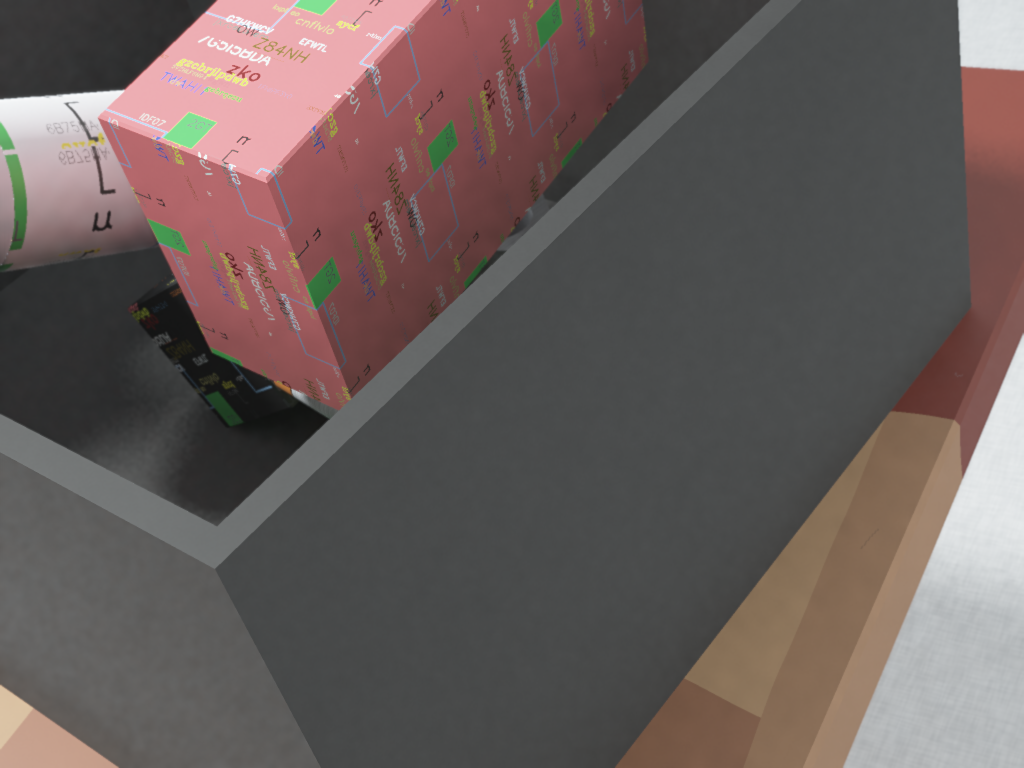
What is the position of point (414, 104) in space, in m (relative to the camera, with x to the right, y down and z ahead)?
(-0.026, -0.074, 0.411)

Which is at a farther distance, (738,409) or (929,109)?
(929,109)

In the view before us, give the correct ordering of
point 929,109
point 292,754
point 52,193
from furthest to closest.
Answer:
point 52,193, point 929,109, point 292,754

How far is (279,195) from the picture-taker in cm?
37.6

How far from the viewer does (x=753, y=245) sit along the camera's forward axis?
16.52 inches

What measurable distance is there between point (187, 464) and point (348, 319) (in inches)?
7.28

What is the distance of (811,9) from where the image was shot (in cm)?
40.7

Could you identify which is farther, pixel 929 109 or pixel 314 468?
pixel 929 109

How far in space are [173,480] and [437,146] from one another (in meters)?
0.209

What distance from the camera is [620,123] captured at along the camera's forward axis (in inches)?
23.46

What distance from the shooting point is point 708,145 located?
0.388m

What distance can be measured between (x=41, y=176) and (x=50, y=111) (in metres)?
0.029

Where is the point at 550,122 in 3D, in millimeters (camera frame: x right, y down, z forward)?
(12, -81, 478)

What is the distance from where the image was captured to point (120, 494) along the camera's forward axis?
1.043ft

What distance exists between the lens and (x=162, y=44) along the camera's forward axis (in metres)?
0.731

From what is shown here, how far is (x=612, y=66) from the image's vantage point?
49.9cm

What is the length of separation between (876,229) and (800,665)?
134 millimetres
